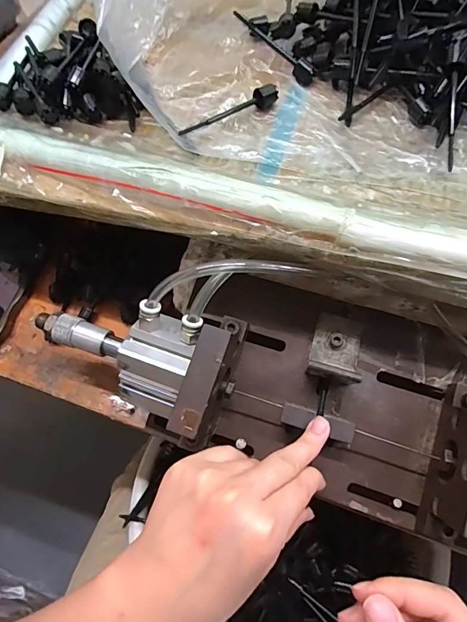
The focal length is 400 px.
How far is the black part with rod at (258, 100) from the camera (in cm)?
30.2
